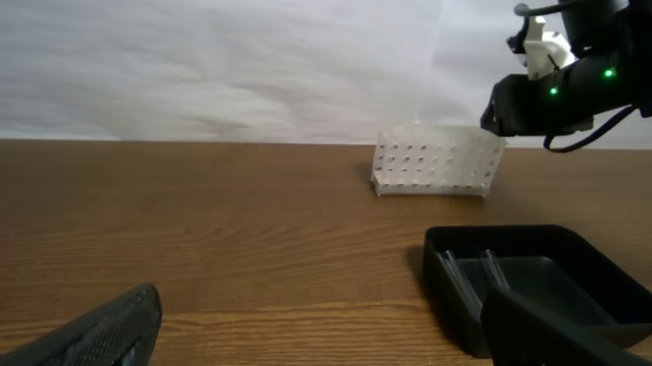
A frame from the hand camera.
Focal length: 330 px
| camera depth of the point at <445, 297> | 30.4 centimeters. |
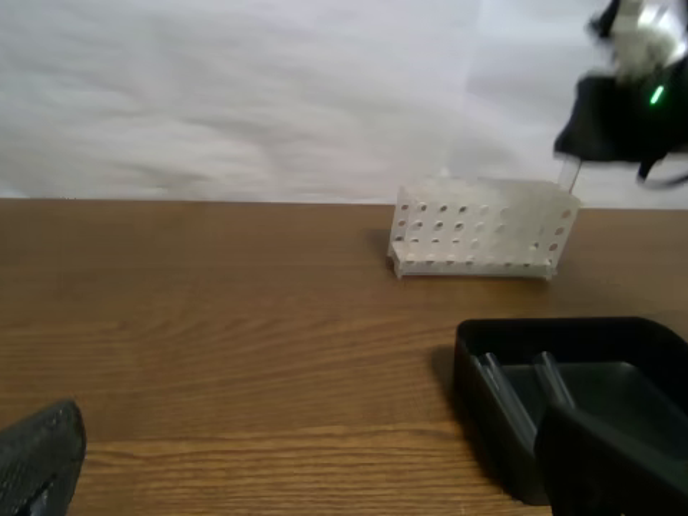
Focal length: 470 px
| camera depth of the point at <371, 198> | 65.8 centimeters. |
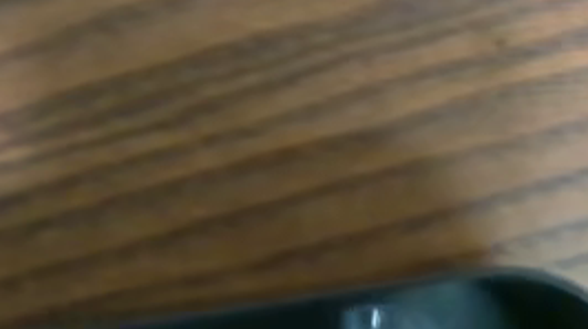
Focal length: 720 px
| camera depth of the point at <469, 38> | 14.3 centimeters. |
